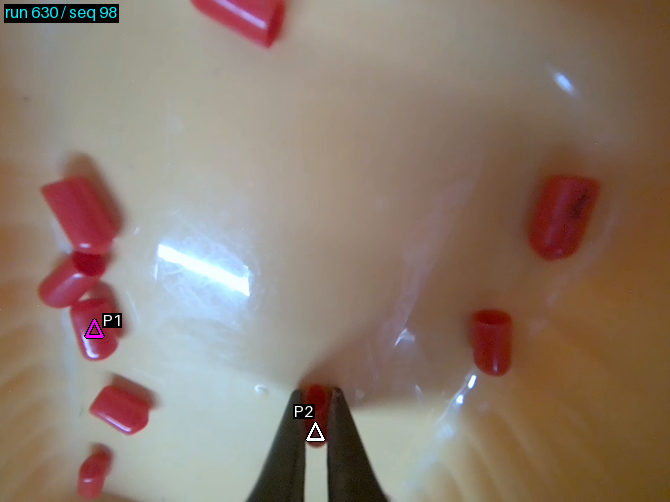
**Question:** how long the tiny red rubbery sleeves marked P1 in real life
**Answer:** 1.8 centimetres.

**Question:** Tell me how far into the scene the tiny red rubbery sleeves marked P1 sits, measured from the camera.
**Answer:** 8.2 centimetres.

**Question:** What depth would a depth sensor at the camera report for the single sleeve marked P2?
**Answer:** 8.8 centimetres.

